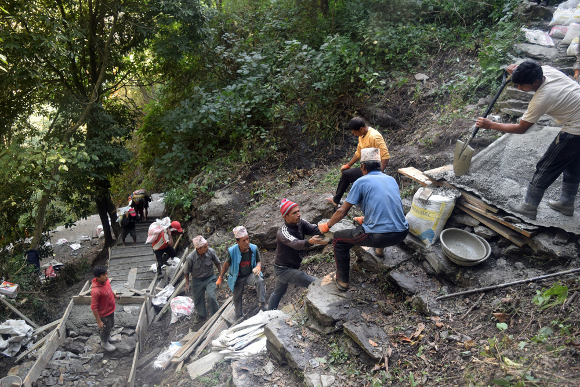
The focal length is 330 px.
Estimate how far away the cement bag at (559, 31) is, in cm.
653.9
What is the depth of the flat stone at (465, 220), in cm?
443.8
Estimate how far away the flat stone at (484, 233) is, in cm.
421.1
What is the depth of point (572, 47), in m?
5.660
